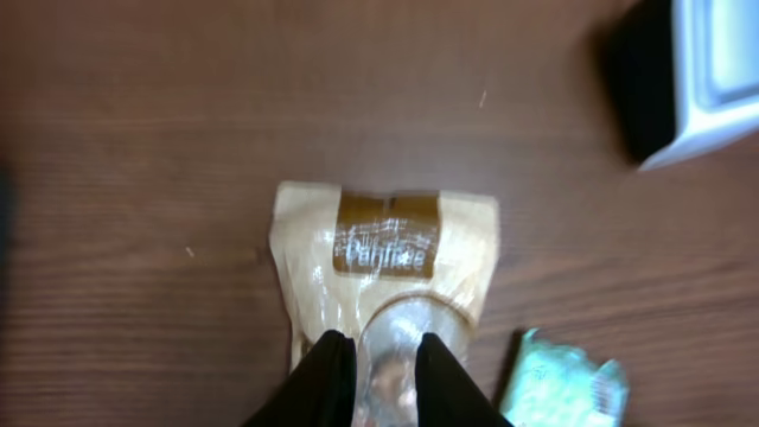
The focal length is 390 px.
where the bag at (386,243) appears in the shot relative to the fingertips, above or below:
Above
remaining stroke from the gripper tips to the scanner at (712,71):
18.2cm
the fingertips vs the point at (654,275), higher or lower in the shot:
Lower
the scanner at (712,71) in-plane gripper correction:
Right by 20.7cm, up by 4.7cm
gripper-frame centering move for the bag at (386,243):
Right by 0.4cm, down by 5.6cm
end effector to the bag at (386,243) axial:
14.8cm
